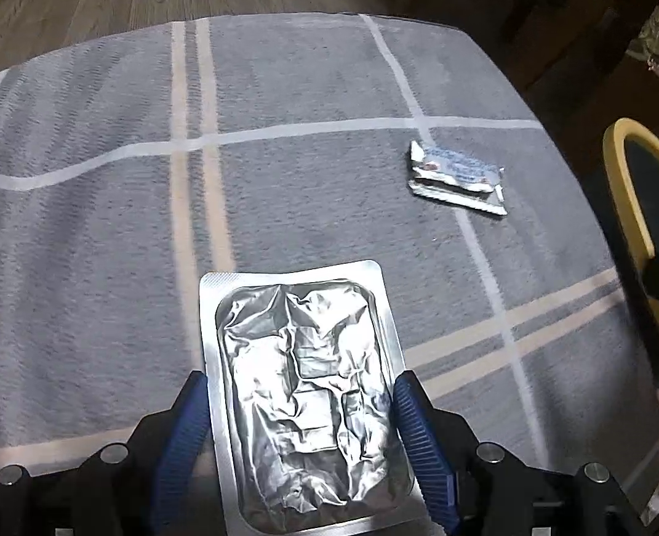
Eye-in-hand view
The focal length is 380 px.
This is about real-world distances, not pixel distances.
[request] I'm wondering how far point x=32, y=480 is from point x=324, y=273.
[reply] Approximately 12.2 cm
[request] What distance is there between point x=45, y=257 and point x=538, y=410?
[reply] Approximately 22.5 cm
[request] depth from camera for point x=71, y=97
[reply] Approximately 14.8 cm
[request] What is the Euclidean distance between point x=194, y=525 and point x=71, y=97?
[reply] Approximately 20.3 cm
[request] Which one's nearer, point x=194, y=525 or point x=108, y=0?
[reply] Point x=194, y=525
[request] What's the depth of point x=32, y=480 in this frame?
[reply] Approximately 5.7 cm
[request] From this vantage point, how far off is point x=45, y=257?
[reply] Approximately 11.9 cm
